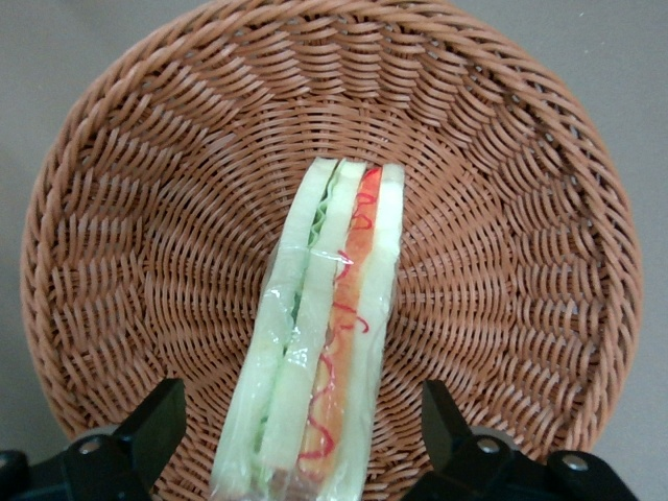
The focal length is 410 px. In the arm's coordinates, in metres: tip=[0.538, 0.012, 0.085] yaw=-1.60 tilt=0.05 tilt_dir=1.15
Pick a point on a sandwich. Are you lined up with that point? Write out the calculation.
Sandwich: pixel (325, 334)
Where the gripper would land: (306, 385)
Gap right in the picture ~ 0.009 m
Gap up in the picture ~ 0.027 m
Picture right, in the arm's axes = (cos(yaw), sin(yaw)) = (cos(-1.60), sin(-1.60)) = (-0.029, -1.000)
Picture up, in the arm's axes = (-sin(yaw), cos(yaw)) = (1.000, -0.029)
Move = gap right * picture right + gap up * picture up = 0.009 * (-0.029, -1.000) + 0.027 * (1.000, -0.029) = (0.027, -0.010) m
New position = tip + move = (0.538, 0.012) + (0.027, -0.010) = (0.565, 0.002) m
Length of the move = sqrt(0.027**2 + (-0.010)**2) = 0.029 m
Lined up (within 0.02 m)? 0.029 >= 0.02, so no
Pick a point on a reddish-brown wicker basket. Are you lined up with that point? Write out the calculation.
Reddish-brown wicker basket: pixel (168, 209)
Where the gripper would land: (306, 385)
Gap right in the picture ~ -0.086 m
Gap up in the picture ~ 0.070 m
Picture right, in the arm's axes = (cos(yaw), sin(yaw)) = (cos(-1.60), sin(-1.60)) = (-0.029, -1.000)
Picture up, in the arm's axes = (-sin(yaw), cos(yaw)) = (1.000, -0.029)
Move = gap right * picture right + gap up * picture up = -0.086 * (-0.029, -1.000) + 0.070 * (1.000, -0.029) = (0.072, 0.084) m
New position = tip + move = (0.538, 0.012) + (0.072, 0.084) = (0.610, 0.096) m
Length of the move = sqrt(0.072**2 + 0.084**2) = 0.111 m
Lined up (within 0.02 m)? 0.111 >= 0.02, so no
